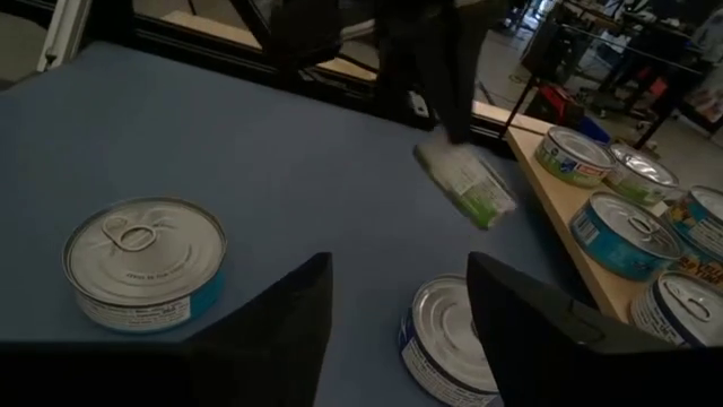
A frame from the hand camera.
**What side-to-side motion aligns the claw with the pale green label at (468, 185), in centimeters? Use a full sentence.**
The lateral move that lines the hand up with the pale green label at (468, 185) is 6 cm right.

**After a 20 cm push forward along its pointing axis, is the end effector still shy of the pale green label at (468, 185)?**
no

